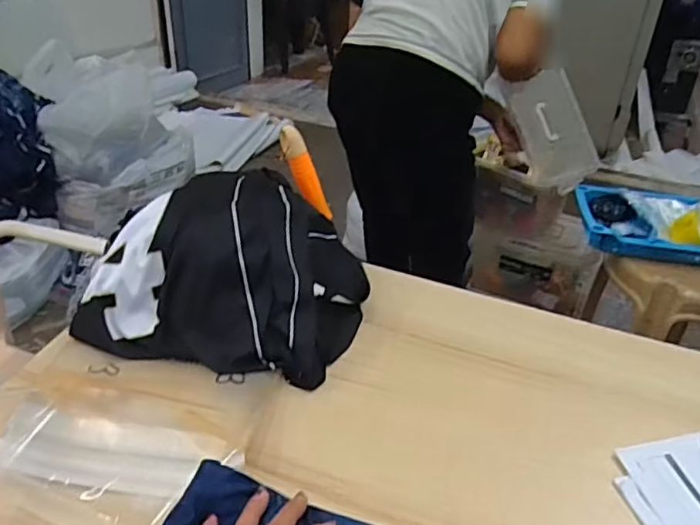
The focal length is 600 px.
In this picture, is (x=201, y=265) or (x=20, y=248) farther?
(x=20, y=248)

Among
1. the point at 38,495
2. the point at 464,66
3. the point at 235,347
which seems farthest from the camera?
the point at 464,66

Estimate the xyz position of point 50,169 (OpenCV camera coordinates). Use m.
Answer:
(-0.914, -0.284, 1.825)

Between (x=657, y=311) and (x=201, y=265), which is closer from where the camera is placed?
(x=201, y=265)

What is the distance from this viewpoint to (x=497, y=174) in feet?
5.185

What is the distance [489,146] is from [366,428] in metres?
1.235

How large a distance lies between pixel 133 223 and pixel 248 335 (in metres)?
0.179

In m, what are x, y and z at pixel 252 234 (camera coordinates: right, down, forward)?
(-0.101, -0.029, 0.619)

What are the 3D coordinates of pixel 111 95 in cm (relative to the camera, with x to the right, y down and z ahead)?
(-71.2, -49.8, 178.5)

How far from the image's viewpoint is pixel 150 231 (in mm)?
624

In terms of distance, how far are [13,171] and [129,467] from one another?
1514 millimetres

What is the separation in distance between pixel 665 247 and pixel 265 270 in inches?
41.87

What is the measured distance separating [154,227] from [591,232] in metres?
1.047

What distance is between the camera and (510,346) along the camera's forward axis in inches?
26.10

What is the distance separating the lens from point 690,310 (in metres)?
1.262

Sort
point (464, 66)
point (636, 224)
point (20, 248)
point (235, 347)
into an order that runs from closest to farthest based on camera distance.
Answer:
point (235, 347) → point (464, 66) → point (636, 224) → point (20, 248)

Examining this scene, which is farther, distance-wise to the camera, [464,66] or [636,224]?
[636,224]

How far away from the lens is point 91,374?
1.913 feet

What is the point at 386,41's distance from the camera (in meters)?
1.255

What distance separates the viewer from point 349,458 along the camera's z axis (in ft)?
1.793

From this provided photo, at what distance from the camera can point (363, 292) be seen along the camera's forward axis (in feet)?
2.224

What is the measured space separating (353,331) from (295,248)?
0.114 meters

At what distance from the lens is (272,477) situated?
52.0cm
